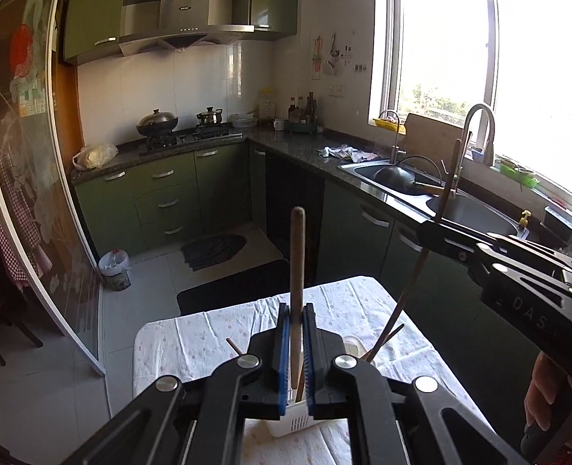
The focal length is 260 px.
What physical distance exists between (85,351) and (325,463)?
1.191m

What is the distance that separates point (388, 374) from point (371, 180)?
775 mm

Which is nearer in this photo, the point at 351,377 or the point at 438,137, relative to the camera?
the point at 351,377

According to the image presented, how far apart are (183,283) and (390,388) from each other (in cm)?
175.0

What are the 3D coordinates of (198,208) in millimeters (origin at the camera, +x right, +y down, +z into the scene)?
(-646, -184, 1846)

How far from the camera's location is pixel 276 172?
1.504 meters

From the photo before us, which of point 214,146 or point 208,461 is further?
point 214,146

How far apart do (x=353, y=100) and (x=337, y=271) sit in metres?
1.130

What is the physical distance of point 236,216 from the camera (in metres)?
2.058

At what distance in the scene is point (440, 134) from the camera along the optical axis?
1061 millimetres

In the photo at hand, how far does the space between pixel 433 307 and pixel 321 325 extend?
0.475 meters

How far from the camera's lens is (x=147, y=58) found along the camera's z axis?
4.936 ft

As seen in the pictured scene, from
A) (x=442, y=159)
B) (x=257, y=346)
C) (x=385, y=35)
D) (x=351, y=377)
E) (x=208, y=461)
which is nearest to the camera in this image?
(x=208, y=461)

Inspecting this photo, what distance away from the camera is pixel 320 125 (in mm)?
1878

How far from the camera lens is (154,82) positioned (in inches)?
64.91

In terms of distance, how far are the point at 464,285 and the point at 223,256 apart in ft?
5.230

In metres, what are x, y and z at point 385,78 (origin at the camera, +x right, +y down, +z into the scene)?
(0.614, -0.988, 1.344)

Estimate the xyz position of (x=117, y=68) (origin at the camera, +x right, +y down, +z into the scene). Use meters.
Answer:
(-1.337, -1.322, 1.410)

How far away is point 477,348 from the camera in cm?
58.0

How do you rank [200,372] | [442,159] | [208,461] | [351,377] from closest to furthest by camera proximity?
[208,461], [351,377], [200,372], [442,159]

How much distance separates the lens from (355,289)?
23.50 inches

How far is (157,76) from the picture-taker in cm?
163.2

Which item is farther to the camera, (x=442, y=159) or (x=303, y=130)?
(x=303, y=130)
